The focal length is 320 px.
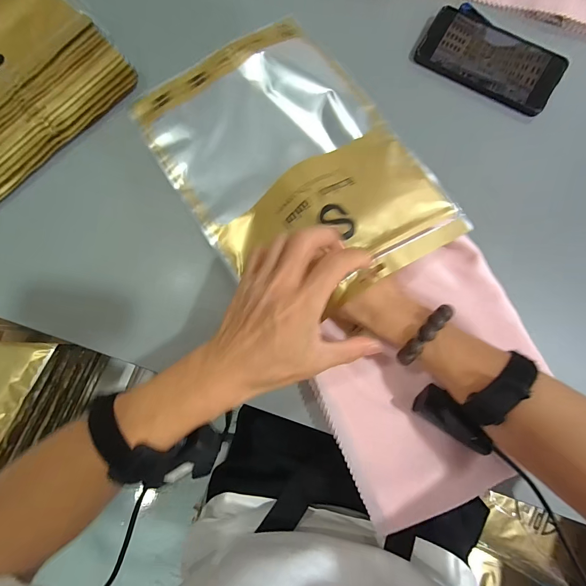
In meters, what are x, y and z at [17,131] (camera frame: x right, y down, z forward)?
(-0.321, -0.188, 0.376)

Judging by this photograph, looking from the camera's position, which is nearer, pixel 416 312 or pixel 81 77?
pixel 416 312

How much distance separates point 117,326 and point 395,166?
17.09 inches

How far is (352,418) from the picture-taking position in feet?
1.039

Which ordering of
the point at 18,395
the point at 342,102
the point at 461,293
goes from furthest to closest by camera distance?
the point at 18,395, the point at 342,102, the point at 461,293

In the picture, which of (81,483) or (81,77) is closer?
(81,483)

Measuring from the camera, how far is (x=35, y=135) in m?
0.380

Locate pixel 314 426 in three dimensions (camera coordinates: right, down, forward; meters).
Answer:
(0.022, 0.138, 0.335)

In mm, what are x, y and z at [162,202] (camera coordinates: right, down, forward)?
(-193, -134, 476)

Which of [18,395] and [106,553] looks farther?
[106,553]

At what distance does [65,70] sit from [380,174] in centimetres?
39.0

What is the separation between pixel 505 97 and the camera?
38.4cm

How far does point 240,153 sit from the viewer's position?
15.12 inches

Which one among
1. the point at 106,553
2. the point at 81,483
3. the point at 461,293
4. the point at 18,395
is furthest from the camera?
the point at 106,553

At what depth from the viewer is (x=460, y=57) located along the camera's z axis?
391mm

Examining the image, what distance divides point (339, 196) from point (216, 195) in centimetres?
14.7

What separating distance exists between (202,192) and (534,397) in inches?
14.58

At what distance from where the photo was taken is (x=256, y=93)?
38.9 centimetres

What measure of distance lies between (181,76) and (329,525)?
0.565m

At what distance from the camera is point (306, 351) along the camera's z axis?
25.2 centimetres

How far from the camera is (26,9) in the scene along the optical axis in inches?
16.13

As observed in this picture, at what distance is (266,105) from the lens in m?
0.385

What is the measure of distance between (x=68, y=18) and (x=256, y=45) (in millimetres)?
240
